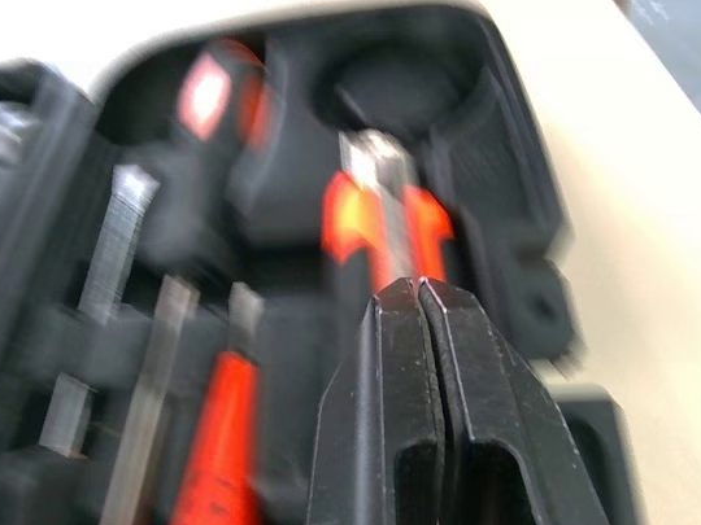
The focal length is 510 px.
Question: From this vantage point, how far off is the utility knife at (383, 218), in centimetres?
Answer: Looks like 12.0 centimeters.

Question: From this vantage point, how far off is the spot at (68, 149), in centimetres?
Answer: Looks like 16.5 centimeters.

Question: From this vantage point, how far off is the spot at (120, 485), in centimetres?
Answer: Looks like 11.2 centimeters.

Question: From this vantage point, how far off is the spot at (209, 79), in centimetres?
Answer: Looks like 17.1 centimeters.

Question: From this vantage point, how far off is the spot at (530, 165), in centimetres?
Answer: Looks like 12.9 centimeters.

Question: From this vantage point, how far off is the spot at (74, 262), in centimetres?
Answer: Looks like 14.9 centimeters.

